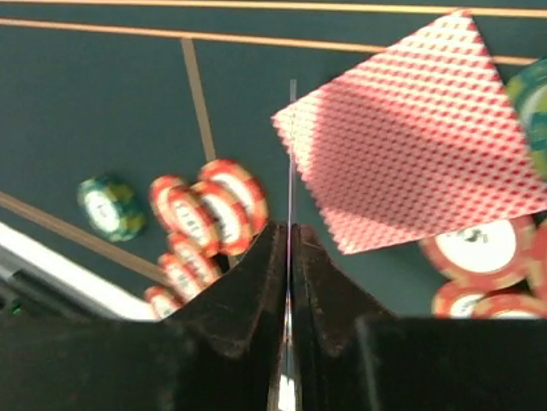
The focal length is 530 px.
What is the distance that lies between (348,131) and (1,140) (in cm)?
31.2

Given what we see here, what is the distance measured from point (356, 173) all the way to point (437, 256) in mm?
41

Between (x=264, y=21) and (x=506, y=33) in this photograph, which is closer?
(x=506, y=33)

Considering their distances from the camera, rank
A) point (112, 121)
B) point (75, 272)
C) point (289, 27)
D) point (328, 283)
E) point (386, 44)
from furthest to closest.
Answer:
point (75, 272), point (112, 121), point (289, 27), point (386, 44), point (328, 283)

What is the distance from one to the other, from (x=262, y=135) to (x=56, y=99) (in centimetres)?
16.0

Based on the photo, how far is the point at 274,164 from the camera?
0.718 feet

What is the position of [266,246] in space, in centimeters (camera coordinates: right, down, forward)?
(-0.1, 0.9, 12.2)

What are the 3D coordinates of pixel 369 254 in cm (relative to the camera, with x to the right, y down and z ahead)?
(3.8, 1.9, 20.9)

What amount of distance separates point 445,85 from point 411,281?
0.082 m

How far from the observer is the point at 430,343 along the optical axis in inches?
1.31

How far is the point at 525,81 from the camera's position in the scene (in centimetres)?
13.6

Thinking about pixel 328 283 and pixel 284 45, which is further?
pixel 284 45

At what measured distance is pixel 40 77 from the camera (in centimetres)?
31.2

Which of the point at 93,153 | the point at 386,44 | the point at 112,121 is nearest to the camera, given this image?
the point at 386,44

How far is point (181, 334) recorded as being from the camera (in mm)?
40

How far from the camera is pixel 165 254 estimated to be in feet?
1.008

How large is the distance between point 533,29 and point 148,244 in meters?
0.253

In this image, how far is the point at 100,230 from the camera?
1.073 feet

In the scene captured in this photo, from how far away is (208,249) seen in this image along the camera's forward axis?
265 mm

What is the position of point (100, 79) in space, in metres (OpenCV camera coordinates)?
(-0.089, -0.065, 0.271)

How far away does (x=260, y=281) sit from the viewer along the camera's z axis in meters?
0.100

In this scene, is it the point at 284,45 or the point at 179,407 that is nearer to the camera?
the point at 179,407

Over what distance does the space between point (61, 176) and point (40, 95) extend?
0.061m
